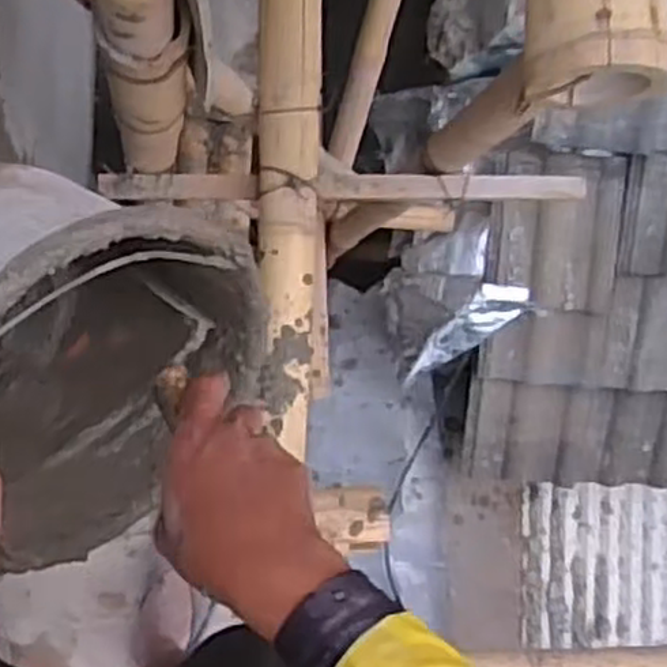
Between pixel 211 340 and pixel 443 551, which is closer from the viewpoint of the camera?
pixel 211 340

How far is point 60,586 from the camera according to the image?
1.276m

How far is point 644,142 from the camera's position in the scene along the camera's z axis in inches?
90.93

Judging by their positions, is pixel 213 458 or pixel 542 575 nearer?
pixel 213 458

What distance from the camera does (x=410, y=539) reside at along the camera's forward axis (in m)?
2.695

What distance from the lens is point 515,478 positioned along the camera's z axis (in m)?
2.643

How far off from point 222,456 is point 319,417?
2256 mm

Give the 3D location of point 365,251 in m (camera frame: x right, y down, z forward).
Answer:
(0.087, -0.238, 2.673)

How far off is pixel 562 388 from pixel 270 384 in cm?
125.0

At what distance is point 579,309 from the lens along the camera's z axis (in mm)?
2399

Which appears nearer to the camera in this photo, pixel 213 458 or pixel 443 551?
pixel 213 458

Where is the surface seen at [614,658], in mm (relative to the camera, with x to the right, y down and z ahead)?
(386, 449, 1401)

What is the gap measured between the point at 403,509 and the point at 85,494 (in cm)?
211.5

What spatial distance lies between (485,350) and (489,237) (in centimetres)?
29.2

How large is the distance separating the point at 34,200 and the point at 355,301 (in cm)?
223.1

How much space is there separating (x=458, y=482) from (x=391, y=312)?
500mm

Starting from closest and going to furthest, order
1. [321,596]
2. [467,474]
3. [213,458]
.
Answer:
[321,596] < [213,458] < [467,474]

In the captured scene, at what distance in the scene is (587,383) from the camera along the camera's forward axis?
2444 mm

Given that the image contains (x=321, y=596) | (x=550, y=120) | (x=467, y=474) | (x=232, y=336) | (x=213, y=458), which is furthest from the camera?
(x=467, y=474)

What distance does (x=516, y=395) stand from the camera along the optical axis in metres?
2.492

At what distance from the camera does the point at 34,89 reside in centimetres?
133.4

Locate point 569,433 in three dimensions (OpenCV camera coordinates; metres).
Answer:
(0.606, 0.253, 2.542)

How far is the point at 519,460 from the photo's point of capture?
259.5cm
